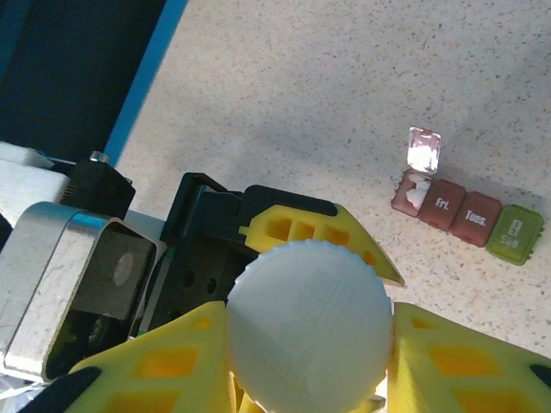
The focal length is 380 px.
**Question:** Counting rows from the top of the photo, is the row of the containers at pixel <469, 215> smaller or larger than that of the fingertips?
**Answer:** smaller

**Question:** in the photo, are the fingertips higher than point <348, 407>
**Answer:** yes

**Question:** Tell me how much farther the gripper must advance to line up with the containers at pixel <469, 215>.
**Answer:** 19 centimeters

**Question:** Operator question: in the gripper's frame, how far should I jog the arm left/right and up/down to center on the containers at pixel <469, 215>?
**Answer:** right: 13 centimeters / down: 8 centimeters

